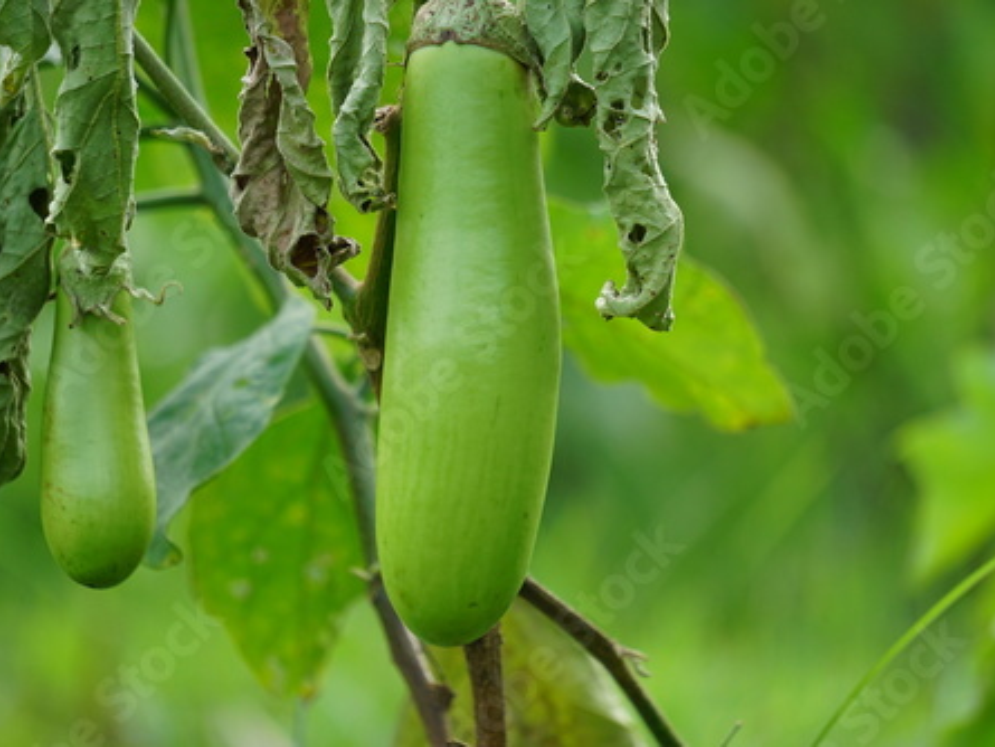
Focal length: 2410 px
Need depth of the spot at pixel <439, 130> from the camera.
72.4 centimetres
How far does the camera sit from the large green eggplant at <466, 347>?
70.4 centimetres
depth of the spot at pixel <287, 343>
99.7 centimetres
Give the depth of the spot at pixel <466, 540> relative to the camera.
70.2 centimetres
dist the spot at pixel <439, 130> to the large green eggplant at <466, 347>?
6.9 centimetres
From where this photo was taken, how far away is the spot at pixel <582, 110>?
75.3 centimetres
